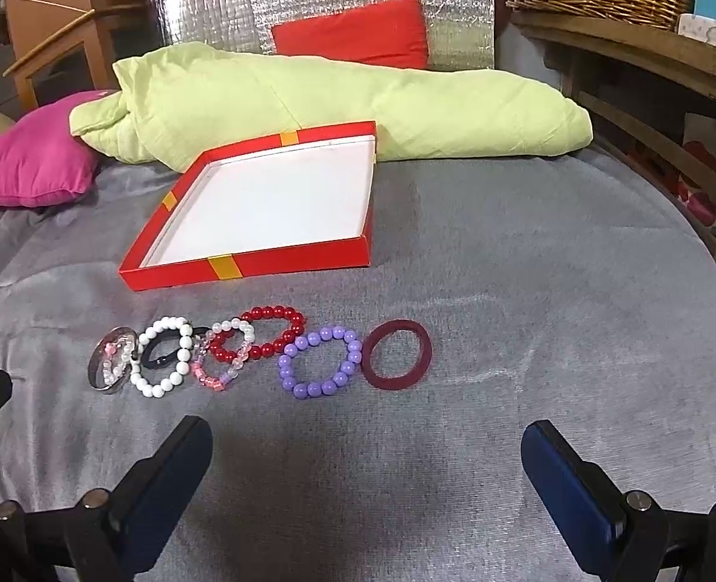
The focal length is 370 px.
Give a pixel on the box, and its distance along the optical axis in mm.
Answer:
(243, 267), 321 mm

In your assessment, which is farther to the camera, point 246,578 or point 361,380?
point 361,380

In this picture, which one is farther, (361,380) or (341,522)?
(361,380)

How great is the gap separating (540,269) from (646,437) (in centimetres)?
17.2

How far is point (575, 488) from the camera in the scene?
2.63 inches

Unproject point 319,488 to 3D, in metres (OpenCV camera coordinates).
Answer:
(-0.022, 0.110, 0.189)

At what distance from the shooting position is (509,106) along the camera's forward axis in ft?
1.450

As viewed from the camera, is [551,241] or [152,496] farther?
[551,241]

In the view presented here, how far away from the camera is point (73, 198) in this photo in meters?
0.565

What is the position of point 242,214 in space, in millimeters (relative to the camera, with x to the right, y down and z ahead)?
(-133, -89, 410)

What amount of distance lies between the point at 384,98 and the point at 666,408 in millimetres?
486

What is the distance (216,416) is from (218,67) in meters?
0.532

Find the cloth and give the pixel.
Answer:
(480, 308)

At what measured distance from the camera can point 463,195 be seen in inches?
16.13

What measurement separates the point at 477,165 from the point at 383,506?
17.22 inches

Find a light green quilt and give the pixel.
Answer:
(358, 108)

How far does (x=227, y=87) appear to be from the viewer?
0.473 meters

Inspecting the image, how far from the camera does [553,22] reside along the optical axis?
1.843 feet

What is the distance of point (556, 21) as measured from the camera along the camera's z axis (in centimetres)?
54.8

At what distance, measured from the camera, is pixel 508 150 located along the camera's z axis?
0.470 meters

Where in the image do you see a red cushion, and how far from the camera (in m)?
(358, 32), 0.815 m
